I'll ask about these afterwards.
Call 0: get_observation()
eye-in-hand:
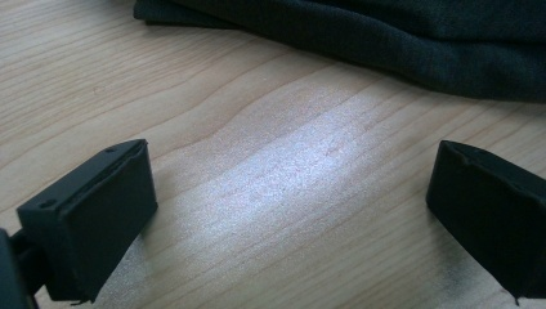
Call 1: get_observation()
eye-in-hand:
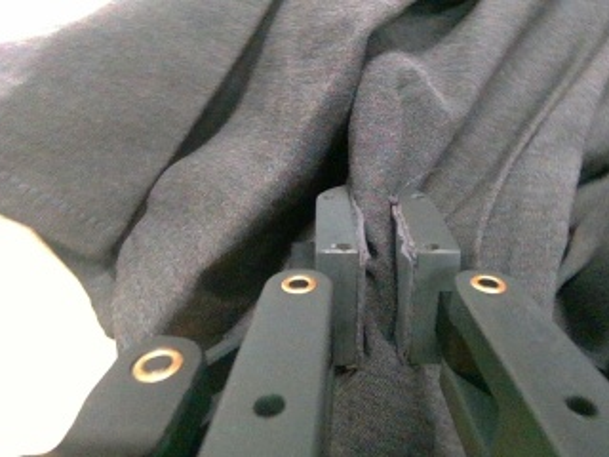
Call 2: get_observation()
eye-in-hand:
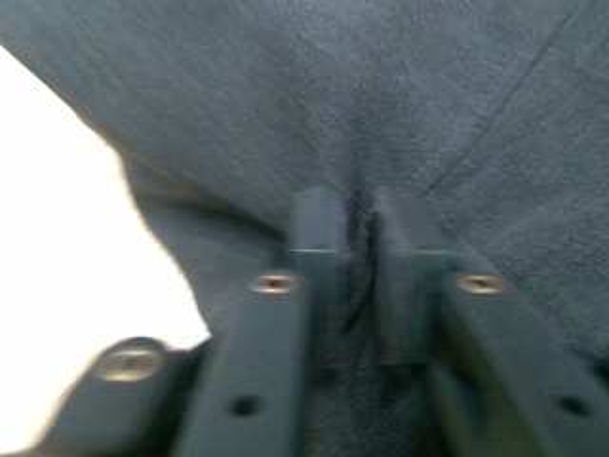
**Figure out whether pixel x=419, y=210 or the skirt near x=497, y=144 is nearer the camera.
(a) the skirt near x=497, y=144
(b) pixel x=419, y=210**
(b)

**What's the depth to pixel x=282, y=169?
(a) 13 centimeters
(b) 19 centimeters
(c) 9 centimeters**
(a)

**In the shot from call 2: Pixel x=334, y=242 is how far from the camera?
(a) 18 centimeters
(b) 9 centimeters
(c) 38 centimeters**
(b)

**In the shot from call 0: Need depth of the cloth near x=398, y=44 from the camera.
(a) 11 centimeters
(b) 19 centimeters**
(a)

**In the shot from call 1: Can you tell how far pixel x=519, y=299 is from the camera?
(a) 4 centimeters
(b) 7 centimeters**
(b)

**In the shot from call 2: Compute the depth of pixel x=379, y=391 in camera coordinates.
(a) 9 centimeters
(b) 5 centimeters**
(a)

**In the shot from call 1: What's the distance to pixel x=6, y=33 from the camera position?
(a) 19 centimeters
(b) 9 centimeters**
(a)

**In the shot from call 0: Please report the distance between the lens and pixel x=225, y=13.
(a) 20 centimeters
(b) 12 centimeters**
(b)

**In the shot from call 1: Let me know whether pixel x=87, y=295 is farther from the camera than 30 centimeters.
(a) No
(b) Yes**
(a)

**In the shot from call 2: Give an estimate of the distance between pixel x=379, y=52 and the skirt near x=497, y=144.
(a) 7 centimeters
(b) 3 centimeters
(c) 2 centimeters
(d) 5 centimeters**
(d)

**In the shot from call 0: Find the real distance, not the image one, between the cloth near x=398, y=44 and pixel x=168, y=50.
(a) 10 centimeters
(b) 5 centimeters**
(a)

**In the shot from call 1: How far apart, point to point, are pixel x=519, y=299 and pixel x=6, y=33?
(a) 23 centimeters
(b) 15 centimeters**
(a)

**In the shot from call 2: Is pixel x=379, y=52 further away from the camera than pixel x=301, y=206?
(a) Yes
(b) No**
(a)

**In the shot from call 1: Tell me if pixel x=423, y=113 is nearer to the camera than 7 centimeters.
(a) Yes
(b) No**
(b)

